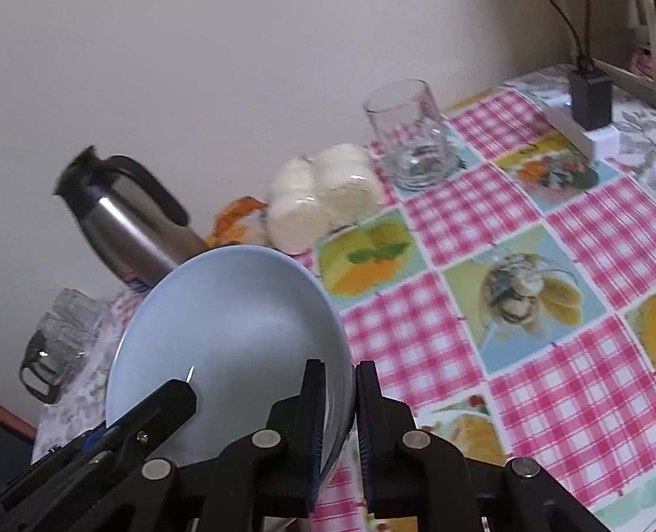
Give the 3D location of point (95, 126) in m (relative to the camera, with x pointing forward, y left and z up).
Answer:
(0.479, 0.394, 0.240)

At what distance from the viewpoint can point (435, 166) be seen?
40.1 cm

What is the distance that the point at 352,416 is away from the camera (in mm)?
106

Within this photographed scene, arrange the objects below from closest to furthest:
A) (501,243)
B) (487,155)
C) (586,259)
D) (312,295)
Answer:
(312,295) → (586,259) → (501,243) → (487,155)

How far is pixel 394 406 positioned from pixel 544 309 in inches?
8.81

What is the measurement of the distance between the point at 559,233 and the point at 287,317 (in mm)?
277

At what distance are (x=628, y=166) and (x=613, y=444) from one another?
29.6 cm

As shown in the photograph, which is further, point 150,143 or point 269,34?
point 150,143

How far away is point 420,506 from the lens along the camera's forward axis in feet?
0.205

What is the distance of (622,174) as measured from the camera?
0.278 meters

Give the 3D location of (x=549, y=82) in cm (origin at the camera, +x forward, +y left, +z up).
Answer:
(43.5, -35.2, 29.7)

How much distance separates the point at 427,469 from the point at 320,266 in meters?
0.356

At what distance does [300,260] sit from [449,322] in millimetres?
212

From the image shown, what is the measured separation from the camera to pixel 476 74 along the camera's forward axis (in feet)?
1.669

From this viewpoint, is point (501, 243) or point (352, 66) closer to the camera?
point (501, 243)

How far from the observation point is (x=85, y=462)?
79 millimetres

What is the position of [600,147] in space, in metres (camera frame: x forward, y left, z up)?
(0.297, -0.303, 0.136)

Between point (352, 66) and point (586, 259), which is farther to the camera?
point (352, 66)

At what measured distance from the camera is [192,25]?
0.414 metres

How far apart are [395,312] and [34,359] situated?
70.8cm

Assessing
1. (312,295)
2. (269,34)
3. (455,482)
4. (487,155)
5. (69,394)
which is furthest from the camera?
(69,394)

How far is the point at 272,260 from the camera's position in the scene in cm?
14.1

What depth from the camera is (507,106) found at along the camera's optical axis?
43.6 centimetres
